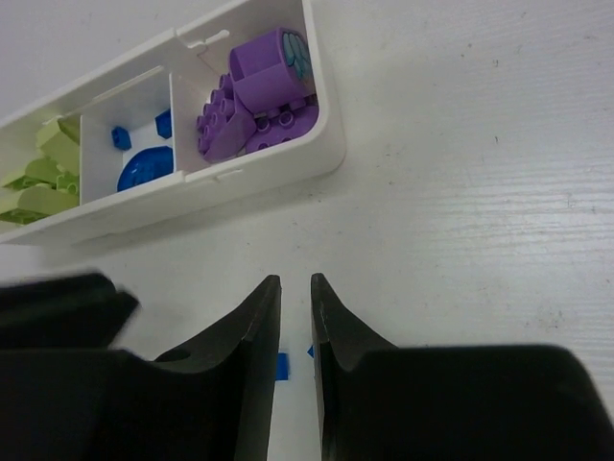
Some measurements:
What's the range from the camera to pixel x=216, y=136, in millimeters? 239 mm
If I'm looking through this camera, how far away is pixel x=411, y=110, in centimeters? 22.2 cm
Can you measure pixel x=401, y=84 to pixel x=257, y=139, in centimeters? 9.3 cm
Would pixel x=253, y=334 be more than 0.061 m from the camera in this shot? Yes
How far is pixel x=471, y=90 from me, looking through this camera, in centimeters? 21.0 cm
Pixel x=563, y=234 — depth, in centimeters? 18.3 cm
